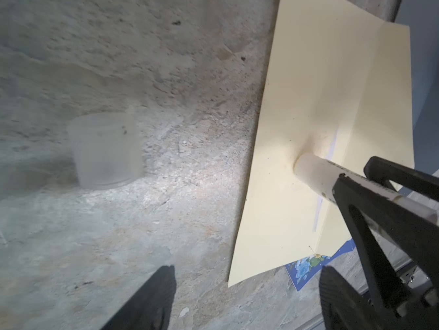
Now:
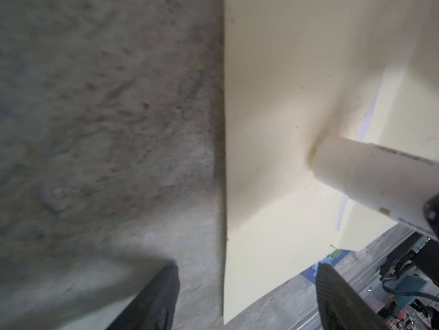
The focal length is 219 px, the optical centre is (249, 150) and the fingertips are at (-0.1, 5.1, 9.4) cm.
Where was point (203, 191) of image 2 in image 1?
[238, 165]
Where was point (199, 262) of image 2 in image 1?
[225, 217]
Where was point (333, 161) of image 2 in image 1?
[304, 165]
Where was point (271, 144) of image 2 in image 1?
[276, 146]
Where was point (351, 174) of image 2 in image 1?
[310, 173]
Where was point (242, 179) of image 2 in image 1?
[259, 163]
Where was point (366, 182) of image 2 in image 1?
[316, 177]
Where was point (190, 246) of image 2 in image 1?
[223, 201]
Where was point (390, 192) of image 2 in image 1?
[325, 183]
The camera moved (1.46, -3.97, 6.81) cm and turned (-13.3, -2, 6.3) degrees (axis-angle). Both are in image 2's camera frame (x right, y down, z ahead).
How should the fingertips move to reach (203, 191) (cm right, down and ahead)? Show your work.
Same point in image 1: (238, 165)
Lens distortion: small
Without the rotation = (238, 165) rotated by (13.3, 2, -6.3) degrees = (245, 115)
Disparity in y = 115 − 191 = -76 px
Pixels from centre = 115 − 150 = -35 px
Depth = (focal length × move down − pixels from centre × move ahead) / disparity = (219 × (-3.97) − (-35) × 6.81) / (-76) = (-869.43 − (-238.35)) / (-76) = -631.08 / (-76) = 8.3 cm
Right of the camera = (x − centre x) × depth / focal length = (203 − 249) × 8.3 / 219 = -1.7 cm
Down from the camera = (y − centre y) × depth / focal length = (191 − 150) × 8.3 / 219 = 1.6 cm
Offset = (right, down, depth) − fingertips = (-1.7, 1.6, 8.3) − (-0.1, 5.1, 9.4) = (-1.6, -3.5, -1.1) cm
Would closing now pinch that exact spot? no
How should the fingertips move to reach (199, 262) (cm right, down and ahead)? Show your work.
Same point in image 1: (225, 217)
Lens distortion: small
Without the rotation = (225, 217) rotated by (13.3, 2, -6.3) degrees = (238, 166)
Disparity in y = 166 − 262 = -96 px
Pixels from centre = 166 − 150 = 16 px
Depth = (focal length × move down − pixels from centre × move ahead) / disparity = (219 × (-3.97) − 16 × 6.81) / (-96) = (-869.43 − 108.96) / (-96) = -978.39 / (-96) = 10.2 cm
Right of the camera ≈ -2.3 cm
Down from the camera ≈ 4.8 cm
Offset = (right, down, depth) − fingertips = (-2.3, 4.8, 10.2) − (-0.1, 5.1, 9.4) = (-2.2, -0.3, 0.8) cm
Would closing now pinch that exact spot? maybe
